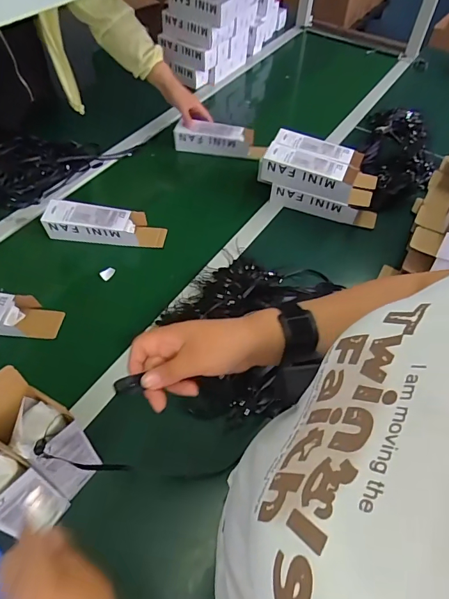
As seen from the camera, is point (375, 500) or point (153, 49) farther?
point (153, 49)

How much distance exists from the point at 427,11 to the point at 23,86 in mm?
1339

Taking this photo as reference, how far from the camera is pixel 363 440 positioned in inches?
8.61

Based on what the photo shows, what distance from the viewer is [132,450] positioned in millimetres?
578

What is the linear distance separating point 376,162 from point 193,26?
656 millimetres

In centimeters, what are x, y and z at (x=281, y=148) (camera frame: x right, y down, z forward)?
(12.5, -33.5, 88.8)

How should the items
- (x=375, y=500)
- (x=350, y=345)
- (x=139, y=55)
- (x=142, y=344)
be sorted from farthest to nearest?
(x=139, y=55) > (x=142, y=344) > (x=350, y=345) > (x=375, y=500)

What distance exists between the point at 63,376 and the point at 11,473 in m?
0.336

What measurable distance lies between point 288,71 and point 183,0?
1.566ft

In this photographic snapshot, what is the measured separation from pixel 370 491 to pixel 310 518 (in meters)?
0.033

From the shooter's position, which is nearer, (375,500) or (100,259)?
(375,500)

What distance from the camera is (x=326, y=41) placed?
5.071ft

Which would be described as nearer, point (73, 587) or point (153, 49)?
point (73, 587)

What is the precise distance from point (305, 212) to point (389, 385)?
2.499ft

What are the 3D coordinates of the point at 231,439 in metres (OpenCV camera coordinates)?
(0.011, 0.217, 0.620)

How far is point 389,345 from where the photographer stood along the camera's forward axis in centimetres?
25.1

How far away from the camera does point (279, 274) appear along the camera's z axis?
2.694 ft

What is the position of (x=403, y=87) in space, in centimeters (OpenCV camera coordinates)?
(60.1, -71.3, 134.9)

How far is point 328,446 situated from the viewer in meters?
0.229

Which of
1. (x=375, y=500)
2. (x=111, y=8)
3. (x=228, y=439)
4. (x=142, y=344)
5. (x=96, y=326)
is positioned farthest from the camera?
(x=111, y=8)

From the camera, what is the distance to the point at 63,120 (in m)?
1.110

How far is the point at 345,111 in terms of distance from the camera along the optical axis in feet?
5.389

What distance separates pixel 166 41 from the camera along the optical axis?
122.9 cm
